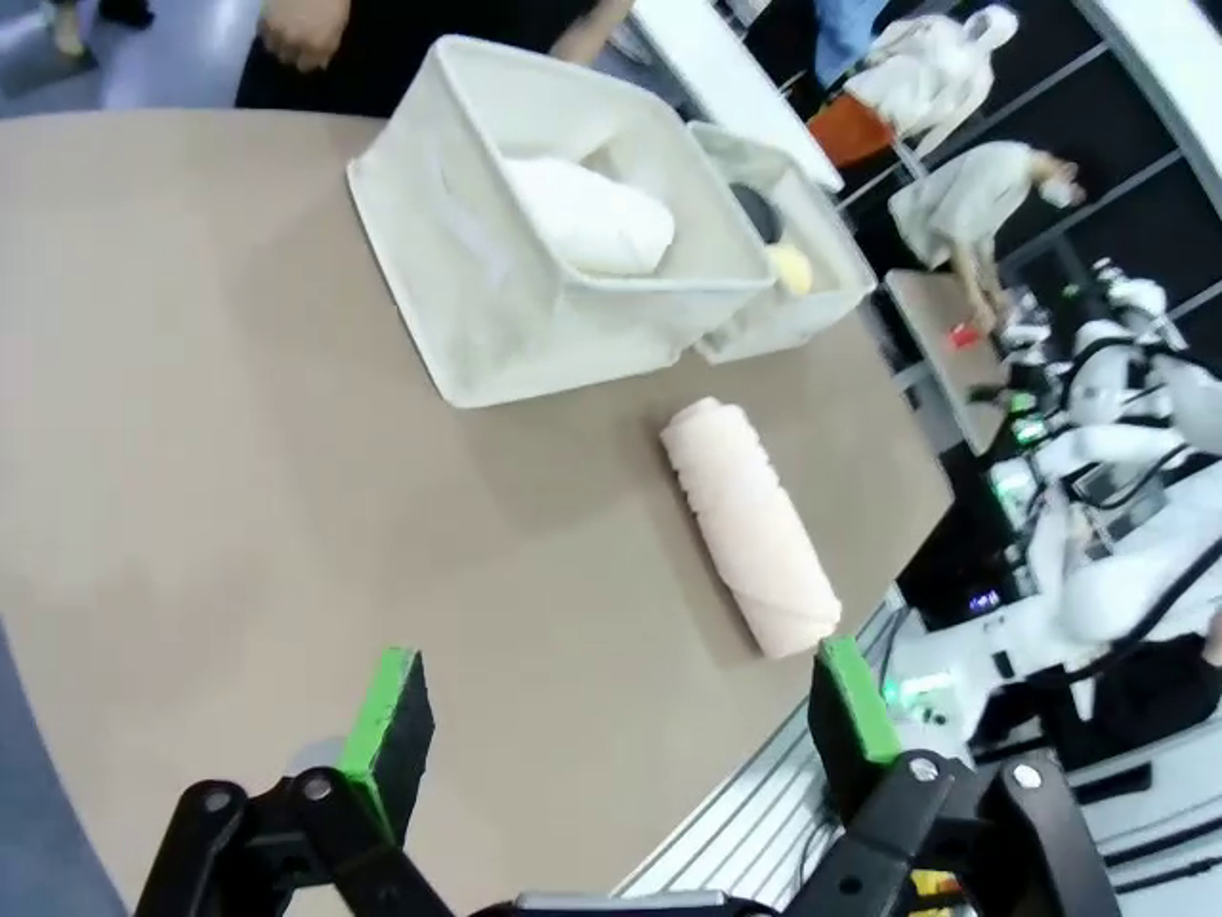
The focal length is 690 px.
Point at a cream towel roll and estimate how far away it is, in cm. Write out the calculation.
Pixel: (757, 539)
Endpoints: (710, 547), (792, 506)
Apparent size = sqrt((792 - 710)^2 + (547 - 506)^2) = 92 px
Physical size: about 7.3 cm
Depth = focal length * physical size / apparent size = 690 * 7.3 / 92 = 54.8 cm
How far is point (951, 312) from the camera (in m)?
2.152
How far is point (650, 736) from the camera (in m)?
0.436
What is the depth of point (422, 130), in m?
0.412
